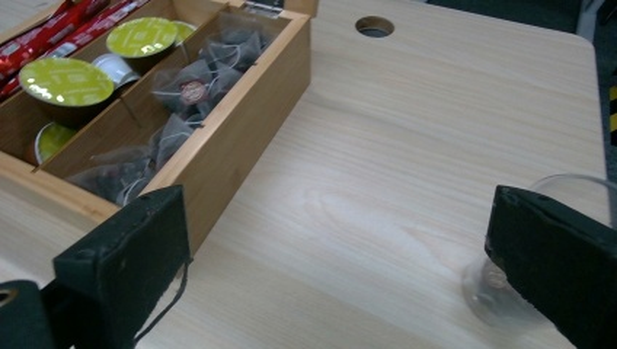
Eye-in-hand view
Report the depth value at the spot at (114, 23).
27.6 centimeters.
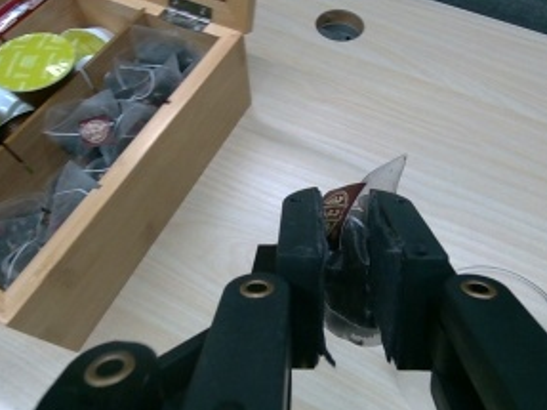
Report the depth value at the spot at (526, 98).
35.7 centimeters.
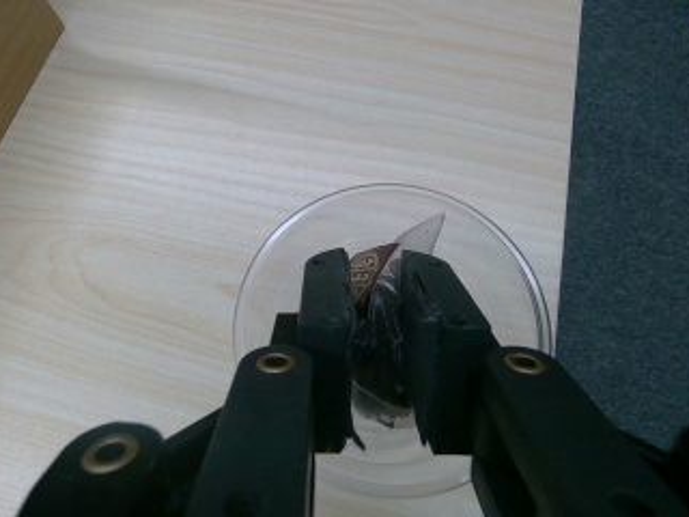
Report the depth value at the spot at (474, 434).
7.9 centimeters.
